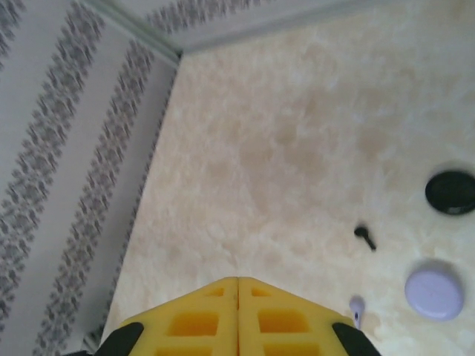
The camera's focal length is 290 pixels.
<question>From the wrist camera, does the pale purple round charging case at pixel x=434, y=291 show up left or right of the gripper? Format: JSON</question>
<answer>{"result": "right"}</answer>
<question>By how much, and which way, is the black disc off to the side of the gripper in mm? Format: JSON Use signs: + is right.</question>
<answer>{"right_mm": 219}</answer>
<question>Advance the TCP 400 millimetres along its approach direction: would it remain short of the black disc? Format: JSON</question>
<answer>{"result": false}</answer>
<question>By how much should the gripper move forward to bring its tips level with the pale purple round charging case in mm? Format: JSON</question>
<answer>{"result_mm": 139}</answer>
